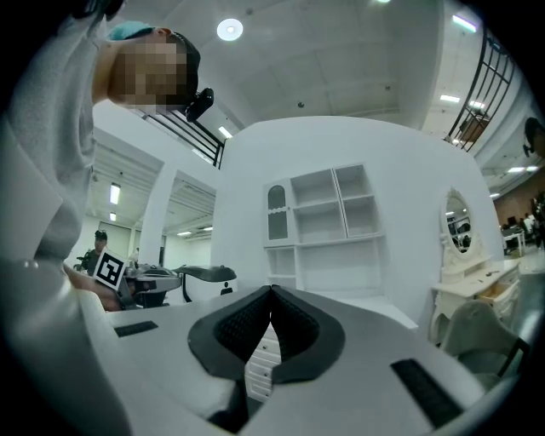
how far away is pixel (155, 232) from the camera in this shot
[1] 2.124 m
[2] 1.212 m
[2]

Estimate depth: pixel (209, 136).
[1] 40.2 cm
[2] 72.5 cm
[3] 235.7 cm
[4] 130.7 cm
[3]

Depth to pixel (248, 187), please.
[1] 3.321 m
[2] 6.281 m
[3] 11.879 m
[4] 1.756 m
[4]

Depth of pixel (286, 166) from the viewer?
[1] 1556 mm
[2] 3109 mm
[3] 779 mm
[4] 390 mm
[1]

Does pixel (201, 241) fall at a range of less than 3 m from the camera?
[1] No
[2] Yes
[1]

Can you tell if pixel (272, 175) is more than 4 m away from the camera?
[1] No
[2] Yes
[1]

